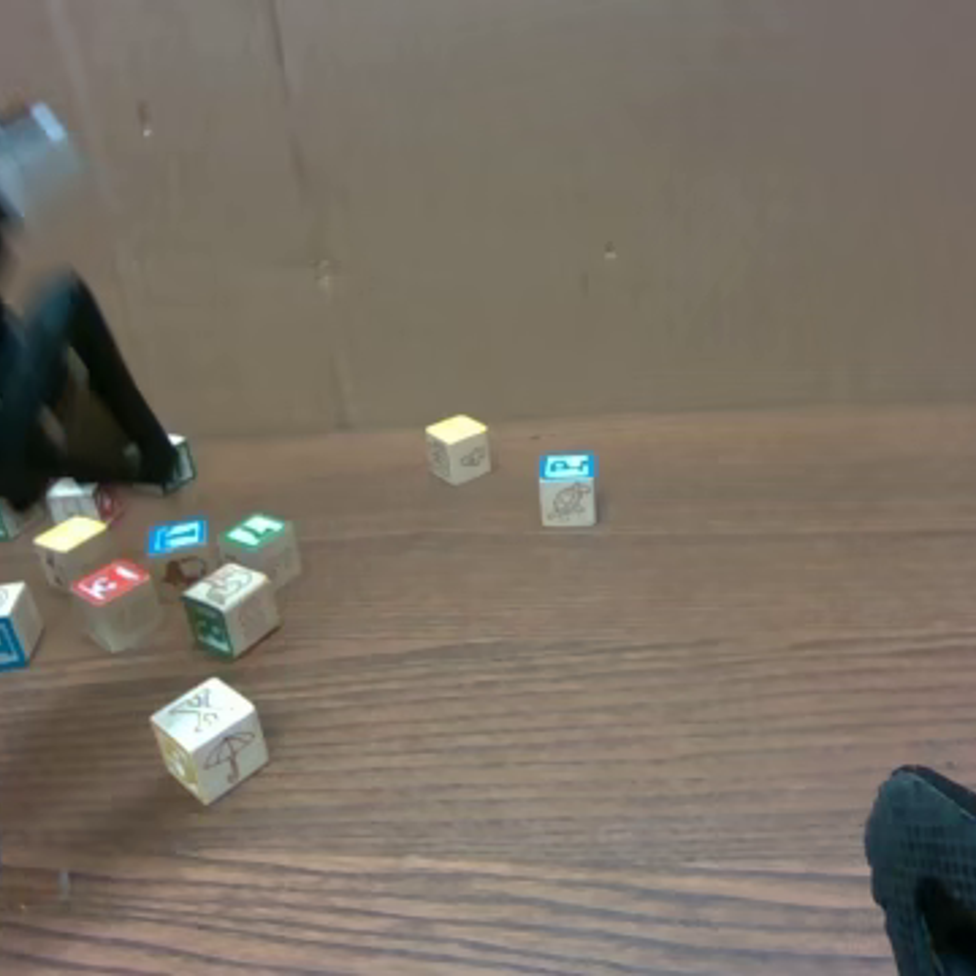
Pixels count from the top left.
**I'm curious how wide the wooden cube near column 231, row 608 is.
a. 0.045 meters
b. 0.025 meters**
a.

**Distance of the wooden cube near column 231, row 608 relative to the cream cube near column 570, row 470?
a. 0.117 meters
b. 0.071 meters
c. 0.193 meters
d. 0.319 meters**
c.

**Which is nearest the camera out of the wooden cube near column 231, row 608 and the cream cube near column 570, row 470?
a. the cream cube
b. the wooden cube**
b.

